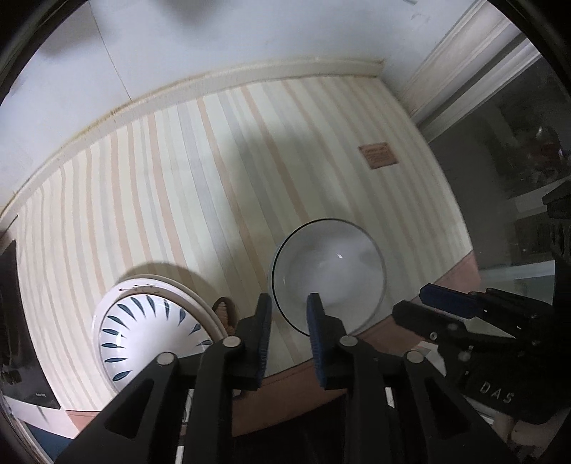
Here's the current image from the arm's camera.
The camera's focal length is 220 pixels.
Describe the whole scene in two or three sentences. A striped, pale surface with a raised edge holds a patterned white dish and a plain round white dish. A small brown patch sits near the right side of the striped surface. Black gripper parts reach in from the bottom and right of the view.
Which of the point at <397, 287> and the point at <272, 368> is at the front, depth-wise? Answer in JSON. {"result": "point at <272, 368>"}
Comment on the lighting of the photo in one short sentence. The light is soft and fairly even, with faint shadows beside the dishes.
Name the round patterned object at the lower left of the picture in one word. Plate
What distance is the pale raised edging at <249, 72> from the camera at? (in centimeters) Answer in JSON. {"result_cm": 30.6}
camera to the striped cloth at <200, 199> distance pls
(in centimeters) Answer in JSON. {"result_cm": 28.7}
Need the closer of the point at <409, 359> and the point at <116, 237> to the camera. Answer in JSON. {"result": "point at <409, 359>"}
